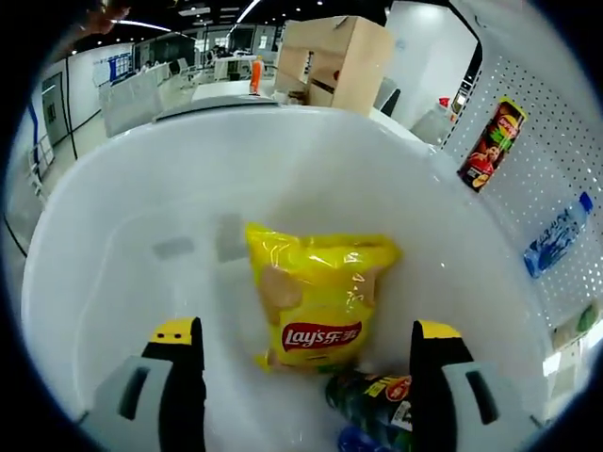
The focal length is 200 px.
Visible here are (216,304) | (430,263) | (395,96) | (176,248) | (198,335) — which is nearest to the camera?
(198,335)

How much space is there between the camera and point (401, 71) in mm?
1950

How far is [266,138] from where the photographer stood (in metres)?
0.156

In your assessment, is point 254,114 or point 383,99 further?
point 383,99

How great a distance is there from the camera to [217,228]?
20.6 centimetres

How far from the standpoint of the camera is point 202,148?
135 mm

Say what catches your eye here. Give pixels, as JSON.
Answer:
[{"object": "dark can", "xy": [371, 400]}, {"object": "red-and-green chip can", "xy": [491, 142]}, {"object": "water bottle", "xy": [555, 234]}]

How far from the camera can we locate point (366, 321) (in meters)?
0.152

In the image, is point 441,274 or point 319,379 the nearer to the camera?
point 441,274

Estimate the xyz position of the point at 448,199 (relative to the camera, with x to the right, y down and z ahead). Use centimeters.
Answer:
(9.9, -2.0, 11.9)

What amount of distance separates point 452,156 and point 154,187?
1.946 ft

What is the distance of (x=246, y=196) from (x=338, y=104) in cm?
64.8

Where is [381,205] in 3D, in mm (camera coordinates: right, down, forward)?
(61, -18, 165)

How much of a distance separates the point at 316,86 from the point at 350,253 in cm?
83.0

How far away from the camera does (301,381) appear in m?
0.201

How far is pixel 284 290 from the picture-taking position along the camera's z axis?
0.141 meters

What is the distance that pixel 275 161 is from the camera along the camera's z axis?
0.177 m

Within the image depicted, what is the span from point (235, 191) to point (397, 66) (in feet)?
10.454
